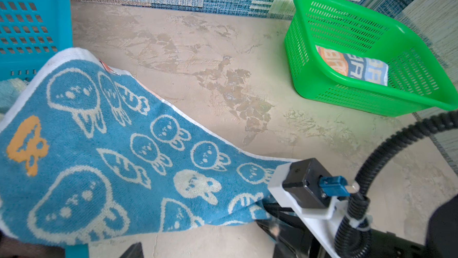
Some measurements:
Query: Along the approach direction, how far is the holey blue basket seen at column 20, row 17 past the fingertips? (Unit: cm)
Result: 22.3 cm.
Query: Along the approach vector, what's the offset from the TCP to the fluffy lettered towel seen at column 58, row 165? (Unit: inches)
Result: About 2.3 in along the axis.
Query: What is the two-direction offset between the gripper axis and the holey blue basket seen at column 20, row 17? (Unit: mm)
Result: The gripper should go 256 mm left and 117 mm up.
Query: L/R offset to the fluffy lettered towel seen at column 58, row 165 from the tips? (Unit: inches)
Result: Around 4.8 in left.
